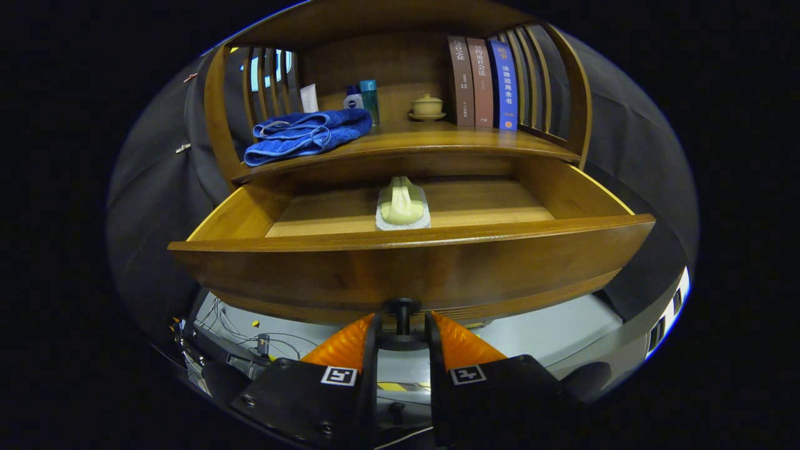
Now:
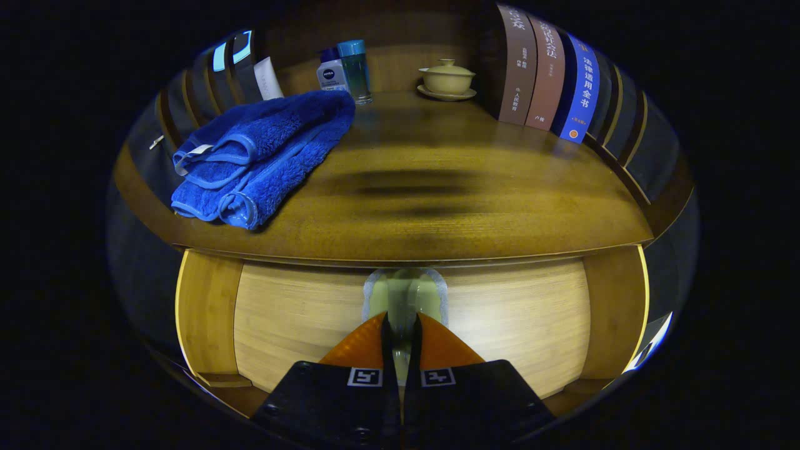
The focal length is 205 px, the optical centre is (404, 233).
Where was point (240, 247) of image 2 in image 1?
[308, 159]
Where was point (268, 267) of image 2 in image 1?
[297, 218]
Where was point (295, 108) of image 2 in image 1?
[344, 111]
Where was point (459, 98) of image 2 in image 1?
[435, 118]
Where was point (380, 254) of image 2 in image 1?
[391, 148]
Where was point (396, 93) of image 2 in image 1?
[395, 120]
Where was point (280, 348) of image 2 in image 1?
hidden
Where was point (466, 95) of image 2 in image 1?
[439, 115]
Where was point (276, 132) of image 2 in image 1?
[338, 117]
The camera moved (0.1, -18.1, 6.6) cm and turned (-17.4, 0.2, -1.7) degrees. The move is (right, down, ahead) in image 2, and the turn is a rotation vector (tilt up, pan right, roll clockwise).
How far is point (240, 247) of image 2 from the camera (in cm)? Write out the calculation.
Match in image 1: (308, 159)
Lens distortion: too large to triangulate
Estimated depth: about 11.0 cm
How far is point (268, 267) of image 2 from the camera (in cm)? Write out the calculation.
Match in image 1: (297, 218)
Lens distortion: too large to triangulate
Estimated depth: about 22.8 cm
